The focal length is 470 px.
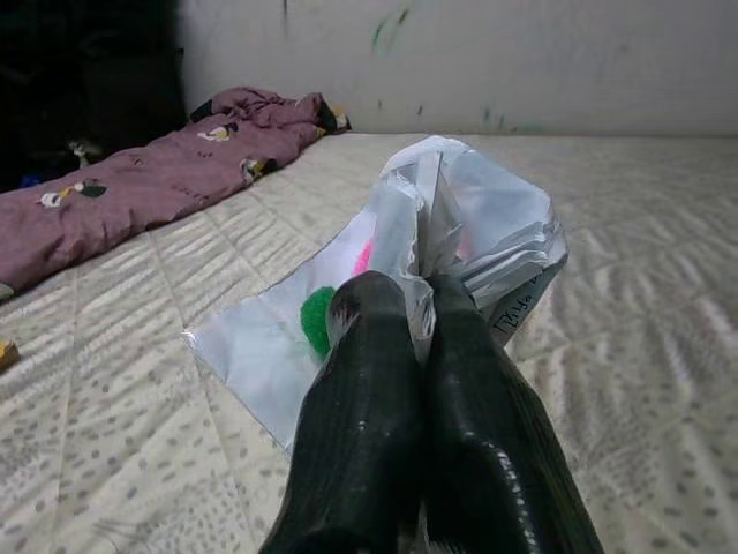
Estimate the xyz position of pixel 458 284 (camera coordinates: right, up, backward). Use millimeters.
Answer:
(18, -3, -96)

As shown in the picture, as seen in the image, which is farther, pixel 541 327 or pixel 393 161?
pixel 541 327

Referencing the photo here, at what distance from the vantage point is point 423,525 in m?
0.07

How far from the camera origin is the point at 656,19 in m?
1.06

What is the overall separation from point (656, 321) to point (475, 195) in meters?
0.39

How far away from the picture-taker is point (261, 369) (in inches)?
4.54

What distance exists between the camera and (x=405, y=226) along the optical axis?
0.342 feet

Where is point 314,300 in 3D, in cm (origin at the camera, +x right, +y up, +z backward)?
(-1.4, -0.8, -12.2)

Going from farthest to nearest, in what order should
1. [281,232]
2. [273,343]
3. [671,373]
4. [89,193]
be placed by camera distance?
[89,193] → [281,232] → [671,373] → [273,343]

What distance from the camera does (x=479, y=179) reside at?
4.71 inches

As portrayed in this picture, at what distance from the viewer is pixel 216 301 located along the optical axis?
49.5 centimetres

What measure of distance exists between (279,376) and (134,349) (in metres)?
0.36

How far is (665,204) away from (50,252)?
853mm

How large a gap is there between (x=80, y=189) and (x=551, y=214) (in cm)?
92.0

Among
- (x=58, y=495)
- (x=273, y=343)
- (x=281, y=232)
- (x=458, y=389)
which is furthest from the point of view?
(x=281, y=232)

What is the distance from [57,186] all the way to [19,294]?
46.2 centimetres

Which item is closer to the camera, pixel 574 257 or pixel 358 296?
pixel 358 296

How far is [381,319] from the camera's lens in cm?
7.3

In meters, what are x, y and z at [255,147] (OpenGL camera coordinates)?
(-0.257, 0.278, -1.062)

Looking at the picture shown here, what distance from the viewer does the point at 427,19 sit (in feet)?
3.97

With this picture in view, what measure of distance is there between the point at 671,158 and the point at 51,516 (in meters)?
1.10

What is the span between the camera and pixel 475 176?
0.394ft
